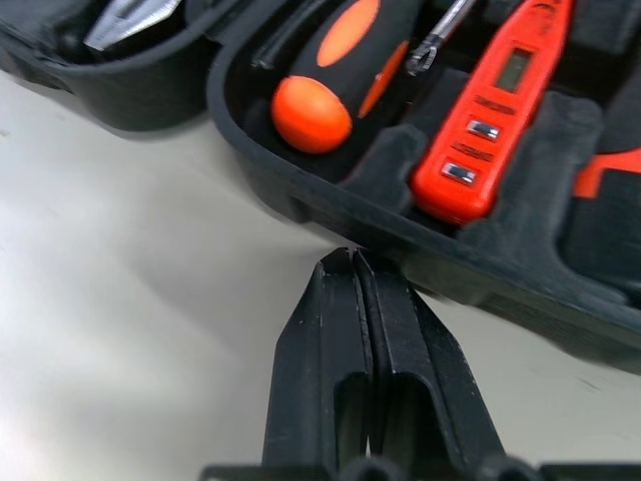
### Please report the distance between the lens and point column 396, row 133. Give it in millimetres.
It's roughly 93 mm from the lens.

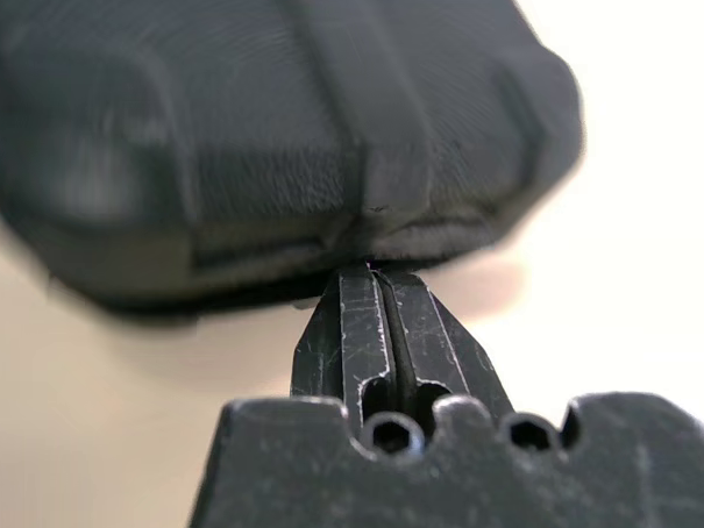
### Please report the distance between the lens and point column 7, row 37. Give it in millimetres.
It's roughly 72 mm from the lens.

